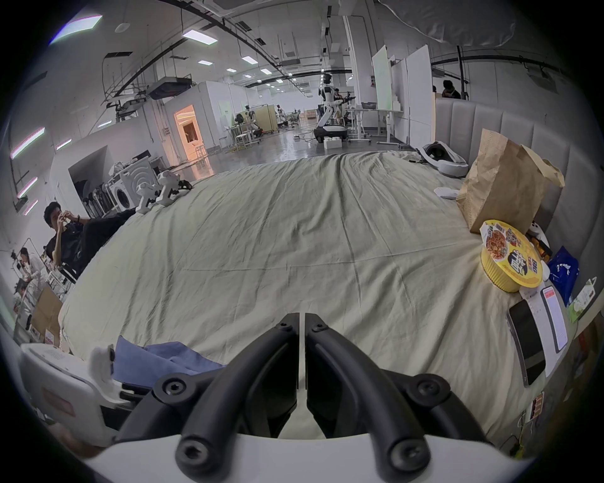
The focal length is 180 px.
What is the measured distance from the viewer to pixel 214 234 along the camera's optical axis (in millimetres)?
449

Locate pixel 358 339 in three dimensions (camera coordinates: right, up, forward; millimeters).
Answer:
(76, -131, 211)

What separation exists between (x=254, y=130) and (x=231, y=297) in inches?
265.63

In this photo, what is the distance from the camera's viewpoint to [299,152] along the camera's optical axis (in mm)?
3246

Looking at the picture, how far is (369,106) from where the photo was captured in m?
2.883

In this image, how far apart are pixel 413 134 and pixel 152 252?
355.3 centimetres

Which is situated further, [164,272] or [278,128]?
[278,128]

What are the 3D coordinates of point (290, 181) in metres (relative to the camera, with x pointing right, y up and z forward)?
(-0.044, 0.225, 0.641)

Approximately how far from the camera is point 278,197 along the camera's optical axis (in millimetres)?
548

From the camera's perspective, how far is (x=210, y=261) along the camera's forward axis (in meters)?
0.365

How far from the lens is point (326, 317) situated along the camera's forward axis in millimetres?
243

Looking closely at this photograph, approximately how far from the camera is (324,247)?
0.352m

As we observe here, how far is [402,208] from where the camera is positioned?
1.368ft

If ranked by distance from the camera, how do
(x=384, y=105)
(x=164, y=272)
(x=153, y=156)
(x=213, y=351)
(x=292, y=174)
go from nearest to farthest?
(x=213, y=351) → (x=164, y=272) → (x=292, y=174) → (x=384, y=105) → (x=153, y=156)

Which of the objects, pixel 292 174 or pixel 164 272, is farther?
pixel 292 174

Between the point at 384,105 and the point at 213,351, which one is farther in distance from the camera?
the point at 384,105

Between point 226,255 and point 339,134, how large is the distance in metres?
3.669

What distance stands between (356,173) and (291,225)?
0.377m

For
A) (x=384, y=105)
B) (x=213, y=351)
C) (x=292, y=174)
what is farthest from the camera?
(x=384, y=105)

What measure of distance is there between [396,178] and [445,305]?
0.485 metres

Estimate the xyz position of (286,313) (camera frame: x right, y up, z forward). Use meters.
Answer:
(-0.023, -0.107, 0.257)

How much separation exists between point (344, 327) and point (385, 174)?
1.882ft

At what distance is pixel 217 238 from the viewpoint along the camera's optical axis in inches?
16.97
